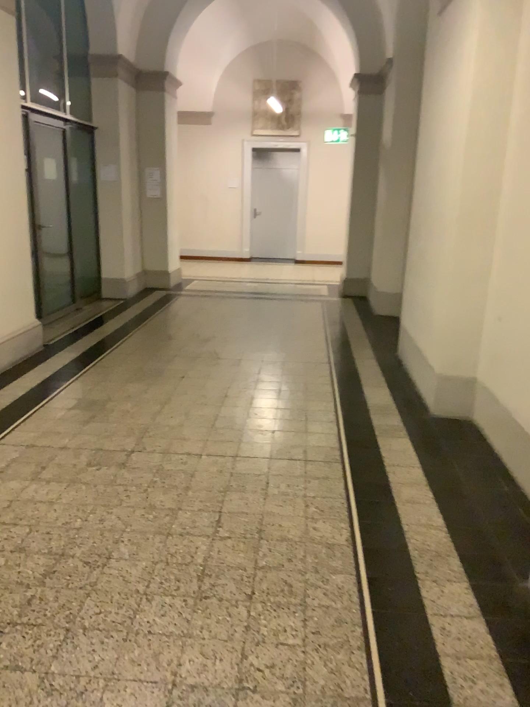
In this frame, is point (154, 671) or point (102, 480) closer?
point (154, 671)

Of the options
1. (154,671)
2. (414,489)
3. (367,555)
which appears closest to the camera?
(154,671)

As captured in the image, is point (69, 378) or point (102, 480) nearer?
point (102, 480)

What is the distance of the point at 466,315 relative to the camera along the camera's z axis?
381 cm

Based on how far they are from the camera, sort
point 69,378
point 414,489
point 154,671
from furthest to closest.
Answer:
point 69,378 > point 414,489 > point 154,671

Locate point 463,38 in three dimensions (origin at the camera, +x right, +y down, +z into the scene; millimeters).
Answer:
(1216, -1867, 3586)

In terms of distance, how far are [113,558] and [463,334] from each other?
2580 millimetres

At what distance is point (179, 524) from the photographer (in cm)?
265

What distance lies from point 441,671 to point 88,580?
1.30 m

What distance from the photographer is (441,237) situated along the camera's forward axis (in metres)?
3.91

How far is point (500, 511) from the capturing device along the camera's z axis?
2.84 meters

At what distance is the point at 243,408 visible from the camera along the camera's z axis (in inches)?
160

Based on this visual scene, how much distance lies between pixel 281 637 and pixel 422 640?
48 cm

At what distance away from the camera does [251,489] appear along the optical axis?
2984mm

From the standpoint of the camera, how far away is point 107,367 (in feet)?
16.0

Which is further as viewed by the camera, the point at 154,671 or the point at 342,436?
the point at 342,436

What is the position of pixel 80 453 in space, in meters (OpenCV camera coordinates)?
(-1.04, 0.61, 3.33)

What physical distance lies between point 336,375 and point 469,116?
215 cm

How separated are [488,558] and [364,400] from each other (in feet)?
6.20

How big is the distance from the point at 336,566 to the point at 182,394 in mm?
2174

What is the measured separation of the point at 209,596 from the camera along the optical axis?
219 centimetres

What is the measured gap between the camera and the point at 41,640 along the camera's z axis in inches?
77.0

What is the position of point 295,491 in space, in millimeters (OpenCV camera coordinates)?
(158, 734, 2967)
